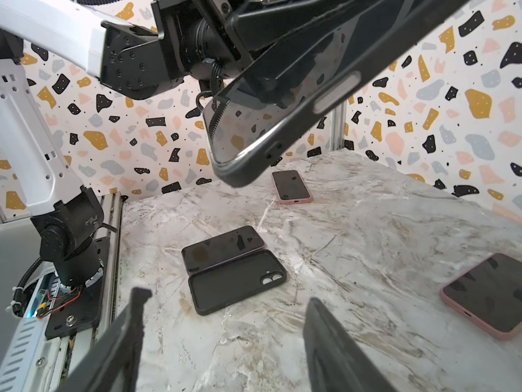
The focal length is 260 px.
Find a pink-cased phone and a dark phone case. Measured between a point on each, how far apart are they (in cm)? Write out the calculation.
Pink-cased phone: pixel (503, 336), depth ≈ 30.8 cm
Dark phone case: pixel (229, 283), depth ≈ 41.7 cm
Gap in the image plane ≈ 31.9 cm
Depth gap = 41.7 - 30.8 = 10.9 cm
Total distance = sqrt(gap in the image plane^2 + depth gap^2) = sqrt(31.9^2 + 10.9^2) = 33.7 cm
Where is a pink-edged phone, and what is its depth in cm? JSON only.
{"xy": [503, 292], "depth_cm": 35.1}
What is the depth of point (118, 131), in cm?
71.1
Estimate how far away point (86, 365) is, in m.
0.065
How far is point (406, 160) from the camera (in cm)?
70.4
